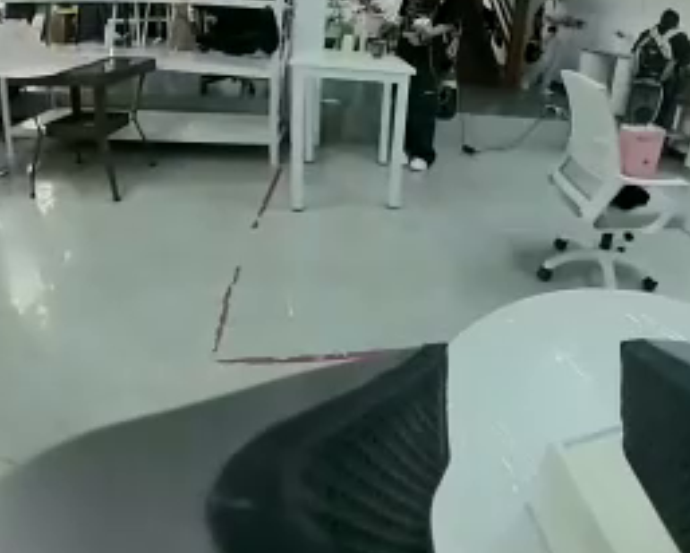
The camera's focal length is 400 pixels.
Prompt: Which lies at a shorter distance from the camera: the office chair at pixel (602, 194) or pixel (213, 89)? Answer in JSON.
Response: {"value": "office chair at pixel (602, 194)"}

Prompt: is pixel (224, 140) further away than 2 metres from cam
Answer in JSON.
Response: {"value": true}

Prompt: Which one is closer up, pixel (221, 84) or pixel (312, 310)? Answer in JSON.
Response: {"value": "pixel (312, 310)"}

Prompt: Please tell me the depth of pixel (221, 108) as seen from the camera. Give it in m. Answer in JSON.
Response: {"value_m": 3.19}

